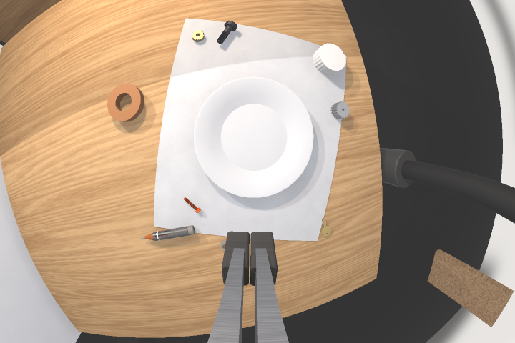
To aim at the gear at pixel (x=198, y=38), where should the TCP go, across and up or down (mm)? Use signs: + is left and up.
[90, 183]
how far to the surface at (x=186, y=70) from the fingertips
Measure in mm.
316
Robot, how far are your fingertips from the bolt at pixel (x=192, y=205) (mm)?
260
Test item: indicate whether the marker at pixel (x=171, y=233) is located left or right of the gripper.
left
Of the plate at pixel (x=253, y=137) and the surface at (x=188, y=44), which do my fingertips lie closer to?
plate at pixel (x=253, y=137)
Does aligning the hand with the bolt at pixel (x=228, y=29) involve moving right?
no
